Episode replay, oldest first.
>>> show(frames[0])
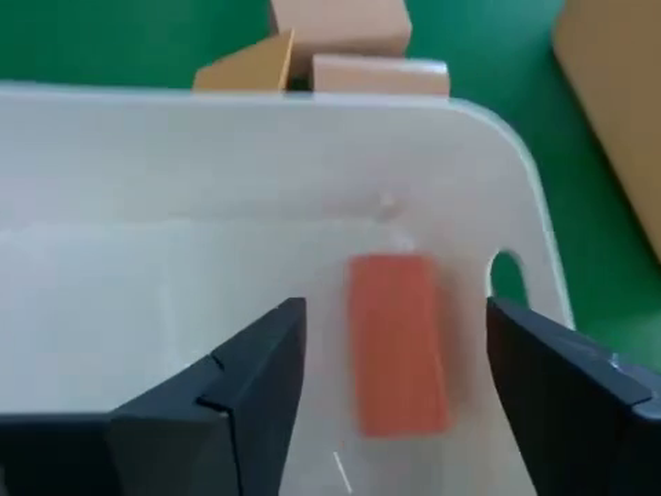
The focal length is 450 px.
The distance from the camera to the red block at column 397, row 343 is 6.0 inches.
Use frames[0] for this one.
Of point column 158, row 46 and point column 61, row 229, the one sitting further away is point column 158, row 46.
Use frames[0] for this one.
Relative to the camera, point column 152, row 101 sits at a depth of 4.7 inches.
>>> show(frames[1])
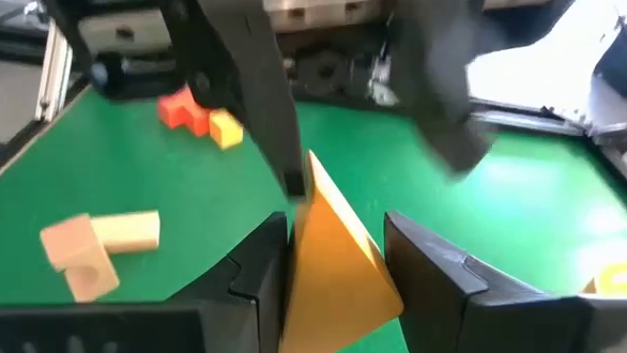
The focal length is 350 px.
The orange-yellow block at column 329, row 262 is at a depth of 3.3 inches.
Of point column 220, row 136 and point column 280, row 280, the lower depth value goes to point column 280, row 280.
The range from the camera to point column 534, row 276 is 13.0 inches.
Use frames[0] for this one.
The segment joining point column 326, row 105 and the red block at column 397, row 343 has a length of 3.2 inches.
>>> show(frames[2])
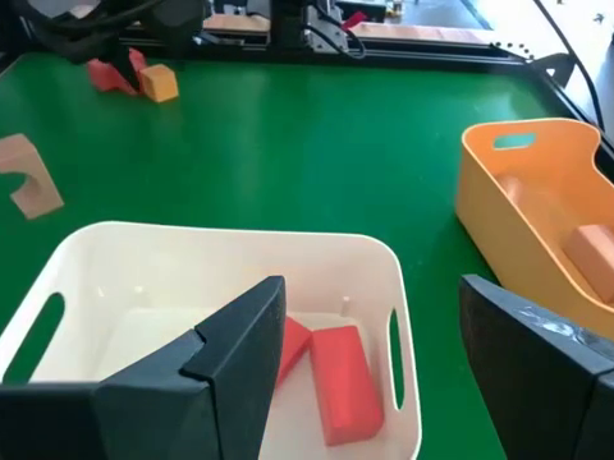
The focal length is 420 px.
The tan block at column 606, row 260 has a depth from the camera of 12.1 inches.
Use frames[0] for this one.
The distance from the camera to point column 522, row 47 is 9.5 inches.
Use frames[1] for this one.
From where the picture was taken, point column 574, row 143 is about 20.1 inches away.
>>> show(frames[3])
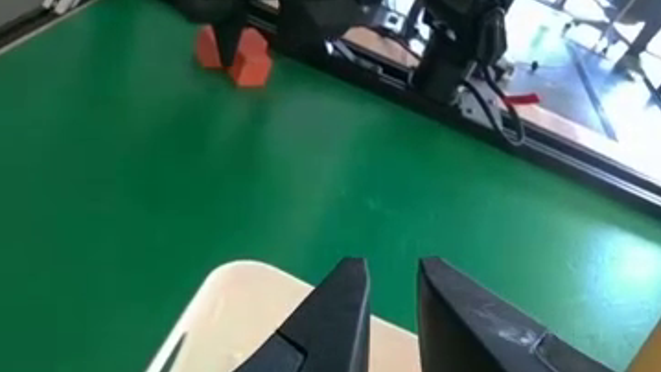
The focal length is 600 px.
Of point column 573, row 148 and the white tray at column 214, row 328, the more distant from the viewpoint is point column 573, row 148.
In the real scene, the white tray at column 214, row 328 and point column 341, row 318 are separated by 8.7 inches, point to point.
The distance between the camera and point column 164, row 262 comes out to 14.3 inches.
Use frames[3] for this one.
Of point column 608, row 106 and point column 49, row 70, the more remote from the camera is point column 608, row 106.
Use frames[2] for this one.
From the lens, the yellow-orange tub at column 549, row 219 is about 14.7 inches away.
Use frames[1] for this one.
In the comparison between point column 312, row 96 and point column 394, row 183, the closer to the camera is point column 394, row 183.
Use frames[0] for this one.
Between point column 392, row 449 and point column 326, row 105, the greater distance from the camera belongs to point column 392, row 449.
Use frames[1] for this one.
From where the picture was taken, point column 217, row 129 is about 15.4 inches away.
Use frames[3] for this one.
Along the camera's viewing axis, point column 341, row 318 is 3.1 inches out.
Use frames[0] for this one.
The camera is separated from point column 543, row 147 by 8.8 inches.
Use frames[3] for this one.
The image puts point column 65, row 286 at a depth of 12.8 inches.
